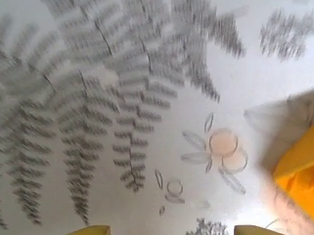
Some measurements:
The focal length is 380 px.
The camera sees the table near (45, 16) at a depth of 13.9 centimeters.
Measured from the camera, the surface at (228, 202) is 14.4 centimeters away.
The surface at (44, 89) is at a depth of 14.0 centimeters.
